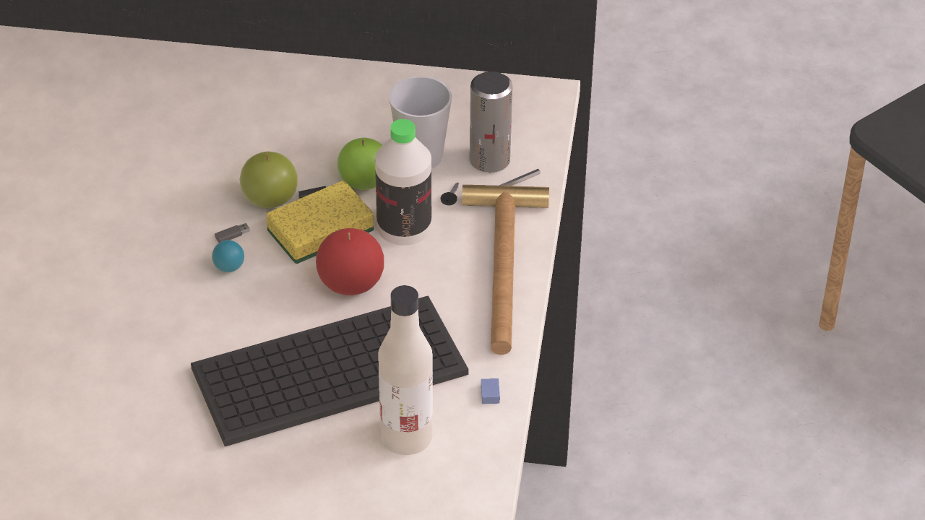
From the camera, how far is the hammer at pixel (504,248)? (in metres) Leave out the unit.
2.7
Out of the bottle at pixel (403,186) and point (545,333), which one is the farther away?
point (545,333)
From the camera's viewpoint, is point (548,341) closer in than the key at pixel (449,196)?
No
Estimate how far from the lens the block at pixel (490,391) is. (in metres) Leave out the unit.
2.5
